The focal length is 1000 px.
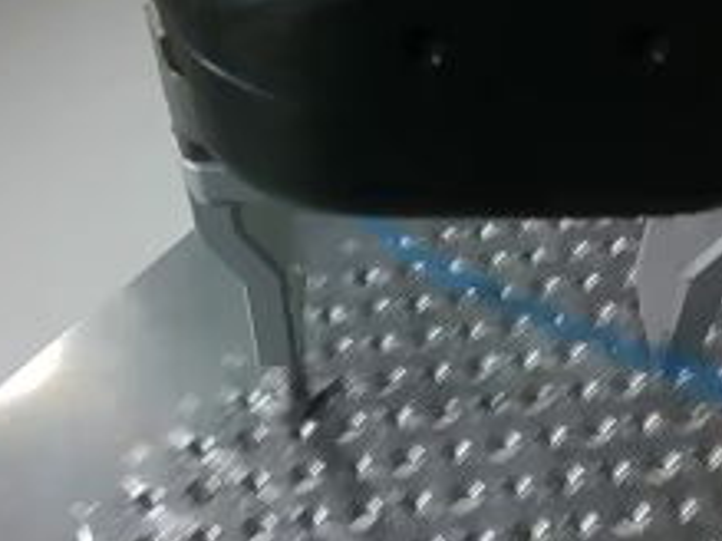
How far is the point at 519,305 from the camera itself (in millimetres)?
318

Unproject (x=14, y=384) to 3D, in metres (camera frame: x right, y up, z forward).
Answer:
(-0.102, -0.034, 0.300)

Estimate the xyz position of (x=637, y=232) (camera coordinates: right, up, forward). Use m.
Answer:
(0.095, 0.013, 0.340)

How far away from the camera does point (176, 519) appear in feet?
0.88

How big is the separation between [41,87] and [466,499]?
27.1 cm

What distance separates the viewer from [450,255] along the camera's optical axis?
334 millimetres

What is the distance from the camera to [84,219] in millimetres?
377

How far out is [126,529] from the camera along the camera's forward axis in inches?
10.49

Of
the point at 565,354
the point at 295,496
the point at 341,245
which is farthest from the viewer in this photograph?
the point at 341,245

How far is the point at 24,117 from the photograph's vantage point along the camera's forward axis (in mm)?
423

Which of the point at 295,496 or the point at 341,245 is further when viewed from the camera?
the point at 341,245

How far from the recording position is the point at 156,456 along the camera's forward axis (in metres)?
0.28

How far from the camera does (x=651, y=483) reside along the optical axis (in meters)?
0.27

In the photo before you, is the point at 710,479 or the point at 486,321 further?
the point at 486,321

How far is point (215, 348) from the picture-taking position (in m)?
0.31

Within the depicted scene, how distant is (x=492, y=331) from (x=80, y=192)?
0.569 feet

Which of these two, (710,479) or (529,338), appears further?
(529,338)

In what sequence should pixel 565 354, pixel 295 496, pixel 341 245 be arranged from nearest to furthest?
pixel 295 496, pixel 565 354, pixel 341 245

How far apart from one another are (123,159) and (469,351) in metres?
0.17

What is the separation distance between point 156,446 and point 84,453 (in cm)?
2.0

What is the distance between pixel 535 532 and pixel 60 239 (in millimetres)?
205

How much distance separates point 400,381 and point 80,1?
0.929ft

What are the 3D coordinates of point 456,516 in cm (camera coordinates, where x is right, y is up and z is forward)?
(2.6, -6.6, 26.7)
